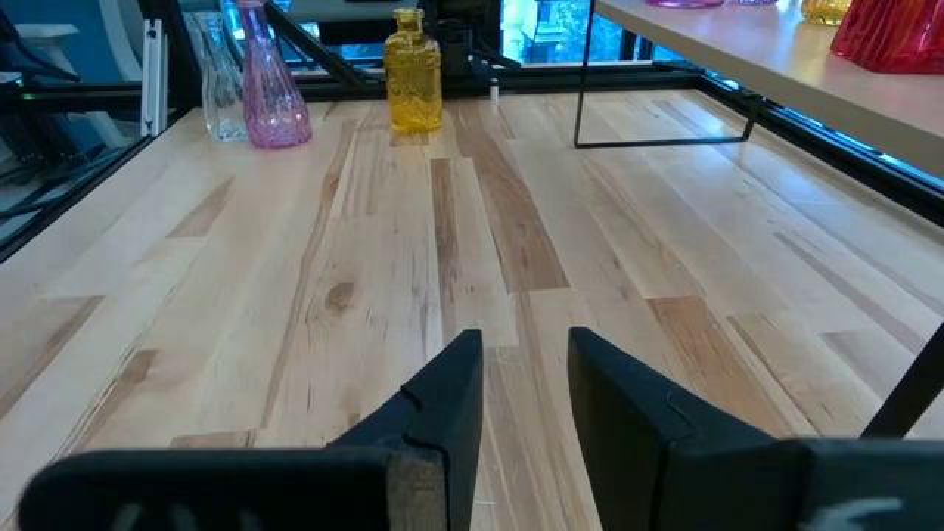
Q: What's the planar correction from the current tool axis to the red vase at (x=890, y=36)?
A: right 17.2 cm, up 7.8 cm
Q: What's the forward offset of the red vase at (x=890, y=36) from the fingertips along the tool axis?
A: around 14.0 cm
